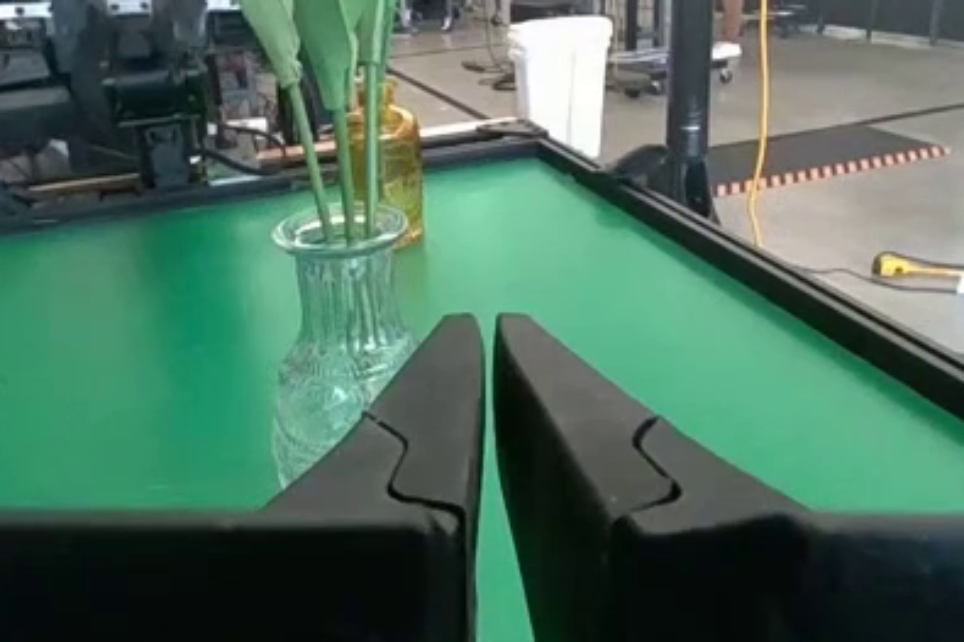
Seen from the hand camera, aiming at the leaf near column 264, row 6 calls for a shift up.
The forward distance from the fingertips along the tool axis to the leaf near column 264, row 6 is 0.212 m.
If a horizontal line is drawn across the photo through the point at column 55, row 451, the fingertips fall above it.
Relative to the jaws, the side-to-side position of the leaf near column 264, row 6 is 0.067 m left.
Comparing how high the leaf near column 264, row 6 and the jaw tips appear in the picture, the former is higher.
